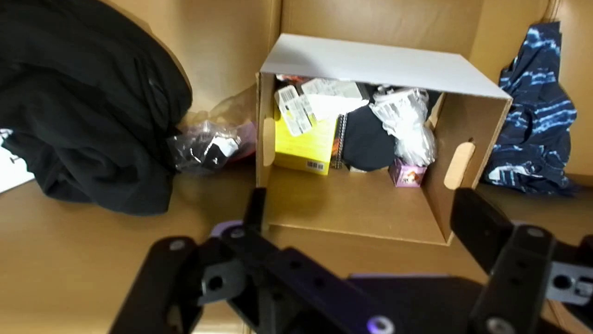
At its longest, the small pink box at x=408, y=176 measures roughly 8.5 centimetres.
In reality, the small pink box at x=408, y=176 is 5.6 centimetres wide.
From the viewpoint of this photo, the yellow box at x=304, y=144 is 79.2 centimetres away.
